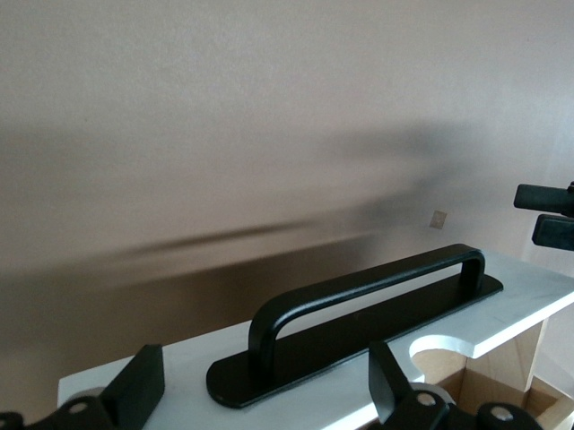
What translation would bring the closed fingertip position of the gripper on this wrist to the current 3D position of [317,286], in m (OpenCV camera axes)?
(0.024, -0.029, 0.007)

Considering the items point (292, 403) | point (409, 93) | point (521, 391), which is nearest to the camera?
point (292, 403)

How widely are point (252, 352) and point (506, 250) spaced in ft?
1.97

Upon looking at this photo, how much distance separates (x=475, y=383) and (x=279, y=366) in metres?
0.26

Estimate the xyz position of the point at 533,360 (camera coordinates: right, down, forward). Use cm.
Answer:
(20.3, 11.9, 28.8)

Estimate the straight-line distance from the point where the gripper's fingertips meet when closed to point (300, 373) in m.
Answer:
0.02

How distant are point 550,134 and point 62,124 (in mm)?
674

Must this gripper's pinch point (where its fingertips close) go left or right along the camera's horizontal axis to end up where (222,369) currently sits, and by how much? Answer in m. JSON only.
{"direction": "left", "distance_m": 0.020}

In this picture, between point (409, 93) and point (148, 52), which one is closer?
point (148, 52)

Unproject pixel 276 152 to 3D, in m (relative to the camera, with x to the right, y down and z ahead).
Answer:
(-0.011, -0.058, 0.305)

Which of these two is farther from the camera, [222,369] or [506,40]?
[506,40]

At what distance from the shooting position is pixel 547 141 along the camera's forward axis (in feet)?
1.86

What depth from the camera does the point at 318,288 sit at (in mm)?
168

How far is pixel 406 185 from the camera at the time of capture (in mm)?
412

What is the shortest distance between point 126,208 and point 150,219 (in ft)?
0.06

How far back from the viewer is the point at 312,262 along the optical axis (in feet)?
1.21

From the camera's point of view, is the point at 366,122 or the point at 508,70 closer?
the point at 366,122

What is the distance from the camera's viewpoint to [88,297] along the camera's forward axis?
10.10 inches

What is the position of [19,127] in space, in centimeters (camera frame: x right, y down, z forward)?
(-16.2, -5.5, 20.7)

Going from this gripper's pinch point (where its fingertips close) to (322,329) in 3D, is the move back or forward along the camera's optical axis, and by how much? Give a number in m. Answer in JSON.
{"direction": "forward", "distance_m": 0.023}

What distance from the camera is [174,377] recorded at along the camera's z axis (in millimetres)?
158

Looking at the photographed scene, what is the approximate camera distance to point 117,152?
0.783 ft

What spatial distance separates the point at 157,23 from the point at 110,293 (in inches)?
7.73

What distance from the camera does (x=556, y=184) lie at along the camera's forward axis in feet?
2.09

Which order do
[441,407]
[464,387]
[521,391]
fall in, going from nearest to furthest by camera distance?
1. [441,407]
2. [521,391]
3. [464,387]

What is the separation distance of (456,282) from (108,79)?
0.27m

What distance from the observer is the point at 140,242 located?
0.27 m
